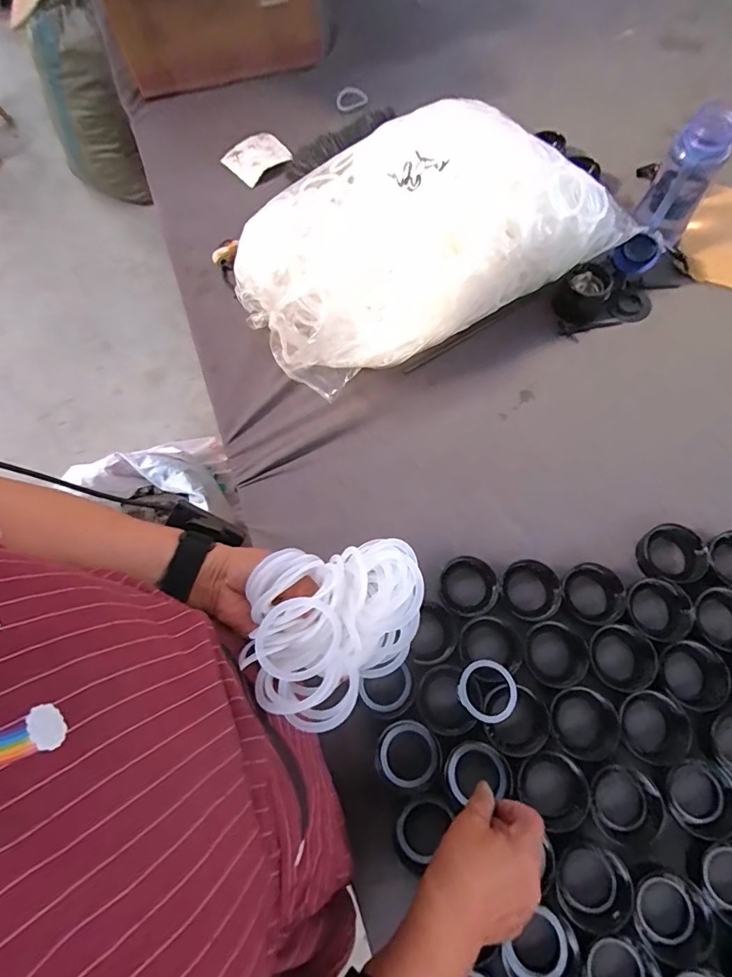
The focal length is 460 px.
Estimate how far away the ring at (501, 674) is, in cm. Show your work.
Opposite edges: (486, 659), (486, 725)
Actual span ≈ 7.0 cm
Span in the image = 725 - 659 = 66 px
Depth = focal length * actual span / span in the image = 460 * 7.0 / 66 = 48.8 cm
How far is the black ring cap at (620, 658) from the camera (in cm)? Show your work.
Opposite edges: (624, 624), (624, 694)
Actual span ≈ 7.8 cm
Span in the image = 694 - 624 = 70 px
Depth = focal length * actual span / span in the image = 460 * 7.8 / 70 = 51.3 cm
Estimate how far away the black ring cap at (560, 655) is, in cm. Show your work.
Opposite edges: (556, 621), (556, 689)
Actual span ≈ 7.6 cm
Span in the image = 689 - 621 = 68 px
Depth = focal length * actual span / span in the image = 460 * 7.6 / 68 = 51.4 cm
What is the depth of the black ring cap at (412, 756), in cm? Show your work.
Opposite edges: (408, 720), (408, 793)
Actual span ≈ 7.8 cm
Span in the image = 793 - 720 = 73 px
Depth = focal length * actual span / span in the image = 460 * 7.8 / 73 = 49.2 cm
